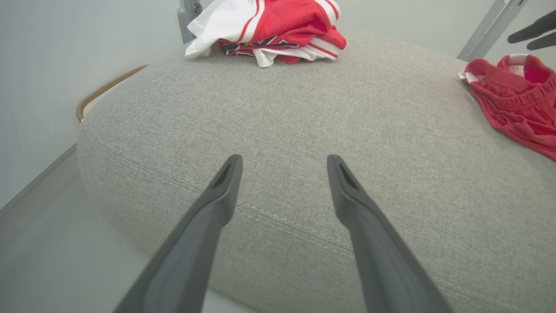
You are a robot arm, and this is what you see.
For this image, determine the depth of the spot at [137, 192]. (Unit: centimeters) The camera is 20.3 cm from the spot at [137, 192].
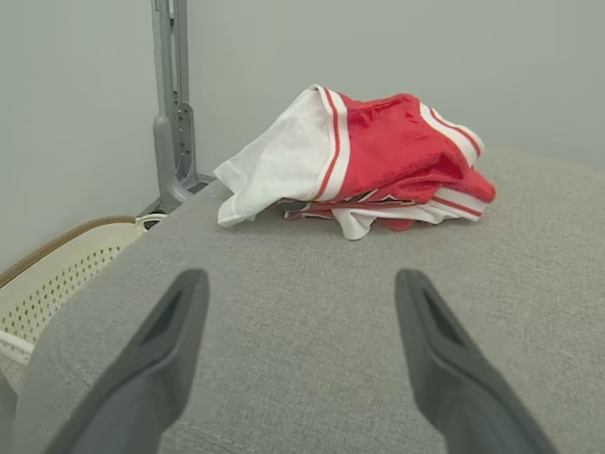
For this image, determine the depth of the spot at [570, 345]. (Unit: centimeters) The camera is 27.5 cm from the spot at [570, 345].
